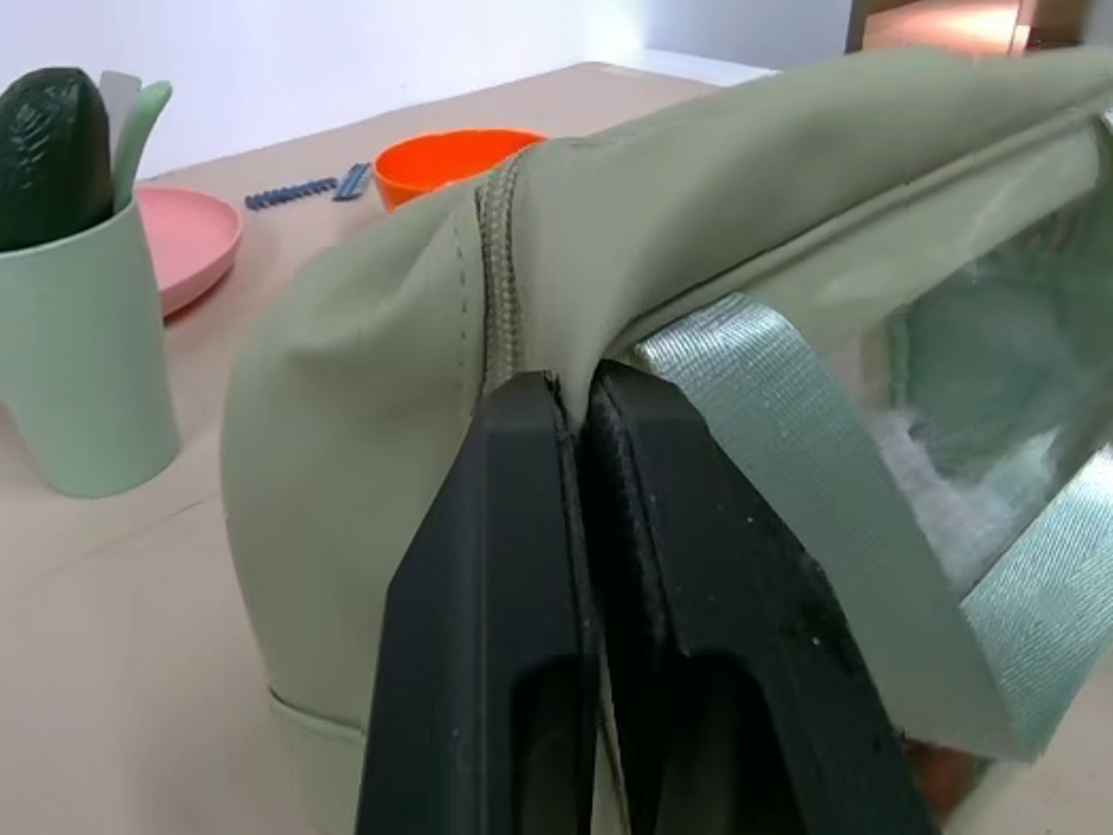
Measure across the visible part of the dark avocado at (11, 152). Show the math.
Physical size ≈ 5.2 cm
Edge pixels: (7, 88), (18, 249)
Size in pixels = √((18 - 7)² + (249 - 88)²) = 161 px
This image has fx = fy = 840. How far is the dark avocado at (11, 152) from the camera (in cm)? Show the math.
Depth = focal length · physical size / size in pixels = 840 · 5.2 / 161 = 27.1 cm
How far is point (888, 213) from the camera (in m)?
0.13
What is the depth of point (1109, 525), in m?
0.15
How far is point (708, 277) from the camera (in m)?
0.11
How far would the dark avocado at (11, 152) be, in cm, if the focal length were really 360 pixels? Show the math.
Depth = focal length · physical size / size in pixels = 360 · 5.2 / 161 = 11.6 cm
